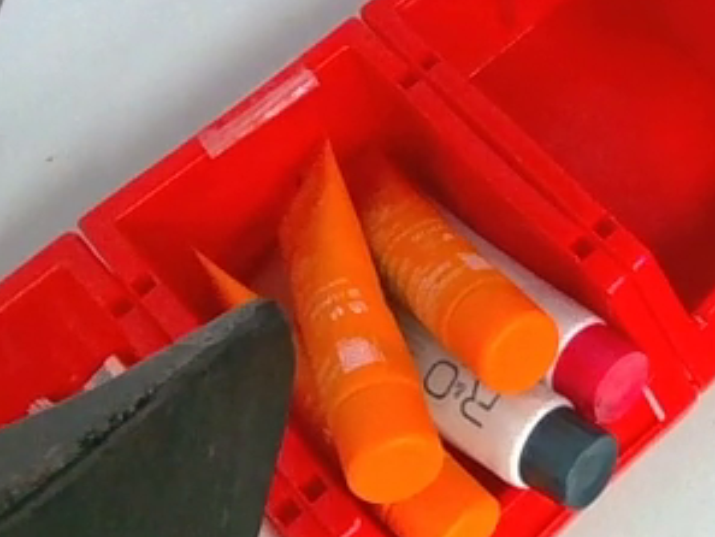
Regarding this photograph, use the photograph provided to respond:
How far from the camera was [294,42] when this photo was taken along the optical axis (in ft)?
1.556

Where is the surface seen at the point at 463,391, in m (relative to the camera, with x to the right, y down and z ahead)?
(0.034, 0.039, 0.332)

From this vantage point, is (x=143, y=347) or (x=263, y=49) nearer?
(x=143, y=347)

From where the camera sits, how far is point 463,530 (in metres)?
0.321

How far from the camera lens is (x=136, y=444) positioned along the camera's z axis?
10.7 centimetres

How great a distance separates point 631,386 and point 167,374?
9.41 inches

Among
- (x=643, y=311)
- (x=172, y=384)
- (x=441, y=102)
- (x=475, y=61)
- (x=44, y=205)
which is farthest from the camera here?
(x=44, y=205)

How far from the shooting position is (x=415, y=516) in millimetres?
321

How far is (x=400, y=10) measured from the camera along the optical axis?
38.1cm

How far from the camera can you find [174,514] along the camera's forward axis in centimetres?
11.5

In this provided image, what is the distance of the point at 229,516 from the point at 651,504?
0.278 metres

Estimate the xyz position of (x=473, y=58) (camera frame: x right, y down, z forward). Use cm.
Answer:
(4.9, -8.9, 43.5)

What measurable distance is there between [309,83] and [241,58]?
0.368ft

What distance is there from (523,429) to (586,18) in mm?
209

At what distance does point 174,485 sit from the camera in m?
0.115

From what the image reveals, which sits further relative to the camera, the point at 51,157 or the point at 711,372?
the point at 51,157

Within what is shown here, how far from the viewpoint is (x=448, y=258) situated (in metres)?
0.337

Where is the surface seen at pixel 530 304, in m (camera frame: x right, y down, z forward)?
(0.053, 0.011, 0.316)

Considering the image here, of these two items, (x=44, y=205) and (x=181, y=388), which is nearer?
(x=181, y=388)

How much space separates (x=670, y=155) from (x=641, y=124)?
0.063ft

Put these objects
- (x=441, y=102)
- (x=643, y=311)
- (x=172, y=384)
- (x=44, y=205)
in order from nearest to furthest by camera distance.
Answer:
(x=172, y=384), (x=643, y=311), (x=441, y=102), (x=44, y=205)

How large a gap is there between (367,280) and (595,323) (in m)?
0.076

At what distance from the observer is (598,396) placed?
0.324 meters
